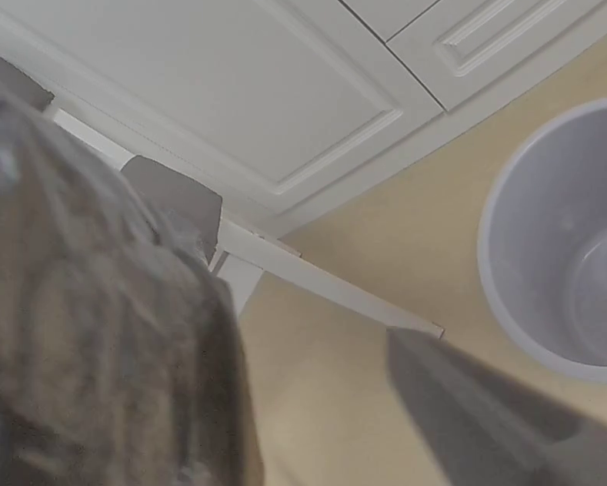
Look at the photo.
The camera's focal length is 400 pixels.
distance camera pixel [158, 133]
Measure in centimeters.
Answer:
Pixel [158, 133] appears at a camera distance of 64.1 centimeters.
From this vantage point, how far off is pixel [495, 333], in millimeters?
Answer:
Along the camera's viewing axis, pixel [495, 333] is 551 millimeters out.
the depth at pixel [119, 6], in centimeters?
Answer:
Measured from the camera, pixel [119, 6] is 43.0 centimeters away.
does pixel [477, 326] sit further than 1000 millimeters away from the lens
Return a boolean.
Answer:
false
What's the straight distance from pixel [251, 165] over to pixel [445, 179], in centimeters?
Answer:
Going straight from pixel [251, 165] to pixel [445, 179] covers 35.2 centimeters.
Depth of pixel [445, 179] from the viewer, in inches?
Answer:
The z-distance from the camera to pixel [445, 179] is 27.5 inches.
